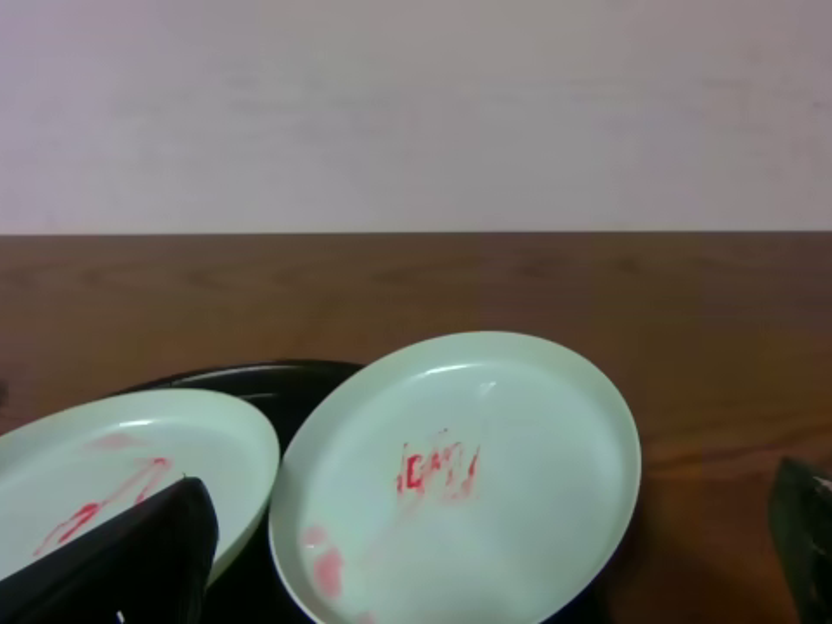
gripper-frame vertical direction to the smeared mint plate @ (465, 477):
down
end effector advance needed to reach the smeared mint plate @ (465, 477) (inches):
6
